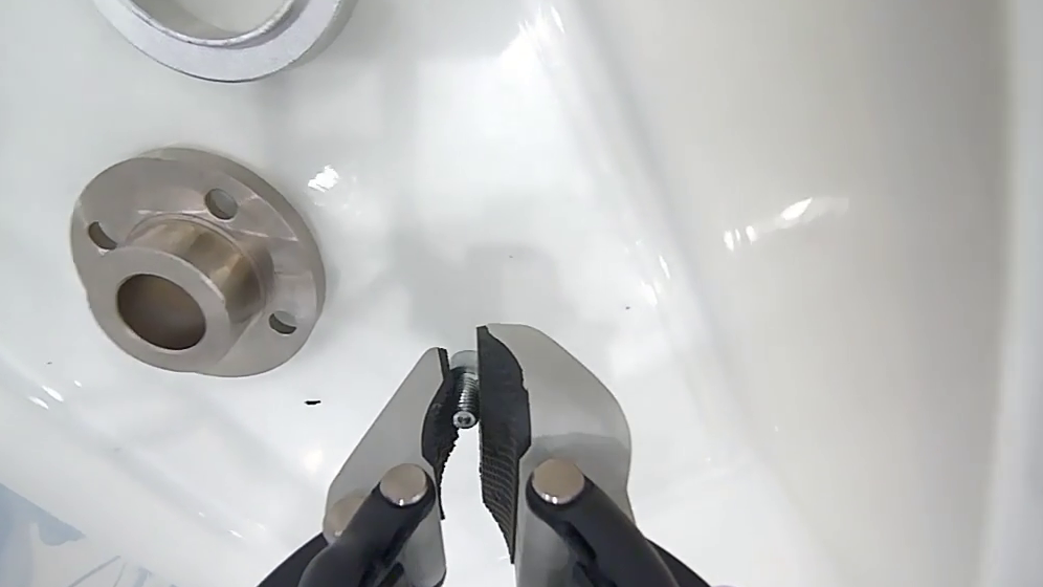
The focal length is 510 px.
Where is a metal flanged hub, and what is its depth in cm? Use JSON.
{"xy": [201, 269], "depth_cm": 9.9}
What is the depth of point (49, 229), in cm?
11.6
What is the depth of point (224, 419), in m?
0.15
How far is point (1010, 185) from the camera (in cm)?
11.2
